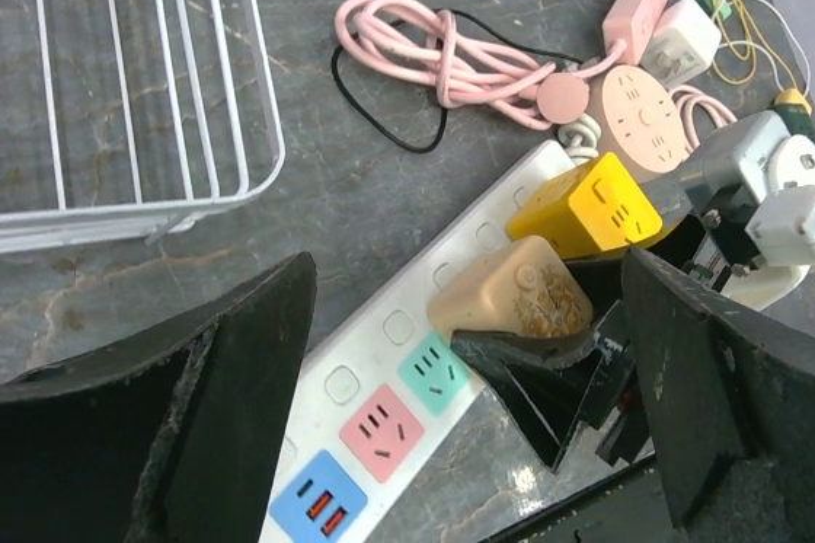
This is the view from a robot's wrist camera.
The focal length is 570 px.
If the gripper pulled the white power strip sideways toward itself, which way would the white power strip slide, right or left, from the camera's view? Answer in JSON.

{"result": "right"}

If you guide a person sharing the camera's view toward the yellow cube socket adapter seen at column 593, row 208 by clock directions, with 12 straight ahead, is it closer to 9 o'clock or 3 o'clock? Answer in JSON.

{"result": "3 o'clock"}

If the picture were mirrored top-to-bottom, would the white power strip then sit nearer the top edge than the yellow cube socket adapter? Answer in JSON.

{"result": "yes"}

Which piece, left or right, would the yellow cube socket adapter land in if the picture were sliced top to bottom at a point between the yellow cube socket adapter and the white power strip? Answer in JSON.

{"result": "right"}

